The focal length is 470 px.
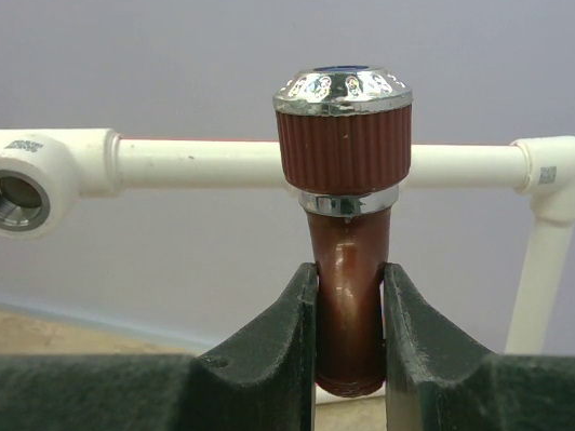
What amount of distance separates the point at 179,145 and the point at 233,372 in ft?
0.638

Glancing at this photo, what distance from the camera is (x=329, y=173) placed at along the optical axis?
11.9 centimetres

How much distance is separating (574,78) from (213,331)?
56.5 cm

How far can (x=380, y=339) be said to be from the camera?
0.125m

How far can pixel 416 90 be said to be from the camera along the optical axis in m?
0.481

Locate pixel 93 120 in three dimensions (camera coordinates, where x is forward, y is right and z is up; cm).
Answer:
(63.0, -23.9, 11.9)

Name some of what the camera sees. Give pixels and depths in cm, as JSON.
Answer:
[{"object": "open tee", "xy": [10, 180], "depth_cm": 21.8}, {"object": "corner elbow", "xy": [555, 170], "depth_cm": 25.0}, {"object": "reddish-brown faucet", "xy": [345, 143], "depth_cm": 11.5}]

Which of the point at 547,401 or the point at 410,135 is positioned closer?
the point at 547,401

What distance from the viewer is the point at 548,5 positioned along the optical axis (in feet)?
1.353

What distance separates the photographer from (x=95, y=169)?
0.240m

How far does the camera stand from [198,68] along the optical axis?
55.3 centimetres

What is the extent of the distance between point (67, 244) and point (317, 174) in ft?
2.278

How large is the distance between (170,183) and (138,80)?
37.8 cm

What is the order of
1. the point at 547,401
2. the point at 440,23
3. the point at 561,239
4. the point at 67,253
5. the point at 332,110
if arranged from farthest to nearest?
the point at 67,253 → the point at 440,23 → the point at 561,239 → the point at 332,110 → the point at 547,401

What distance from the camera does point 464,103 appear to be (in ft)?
1.541

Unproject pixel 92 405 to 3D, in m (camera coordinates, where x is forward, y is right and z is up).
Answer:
(0.034, -0.013, -0.013)

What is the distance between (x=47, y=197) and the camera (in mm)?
218

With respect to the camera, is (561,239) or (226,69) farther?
(226,69)
